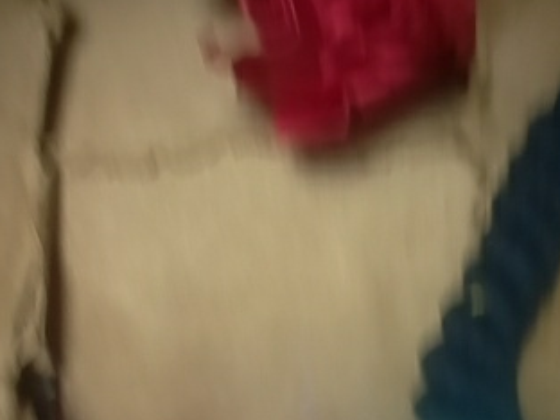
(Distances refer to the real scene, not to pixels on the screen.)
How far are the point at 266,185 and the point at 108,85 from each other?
0.04 m

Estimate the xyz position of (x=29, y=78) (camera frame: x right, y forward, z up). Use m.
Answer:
(-0.060, 0.144, 0.032)

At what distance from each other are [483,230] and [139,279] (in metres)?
0.08

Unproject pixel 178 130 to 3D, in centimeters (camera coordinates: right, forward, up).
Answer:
(-2.3, 14.0, 1.9)

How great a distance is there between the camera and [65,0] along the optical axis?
0.15 meters

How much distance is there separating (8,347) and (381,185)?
0.303 ft

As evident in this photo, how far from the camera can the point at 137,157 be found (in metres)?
0.14

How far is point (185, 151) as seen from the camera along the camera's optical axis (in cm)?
13.9

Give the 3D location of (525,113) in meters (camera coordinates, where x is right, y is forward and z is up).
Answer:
(0.054, 0.131, 0.022)

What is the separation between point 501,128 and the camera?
131 mm

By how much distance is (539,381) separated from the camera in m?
0.12

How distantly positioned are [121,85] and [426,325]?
0.09 meters

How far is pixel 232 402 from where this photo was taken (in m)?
0.13

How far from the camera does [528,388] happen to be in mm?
122

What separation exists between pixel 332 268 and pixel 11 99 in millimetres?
86

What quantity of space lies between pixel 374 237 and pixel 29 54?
9.3 cm

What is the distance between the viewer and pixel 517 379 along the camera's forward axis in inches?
4.74

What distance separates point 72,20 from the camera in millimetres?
147
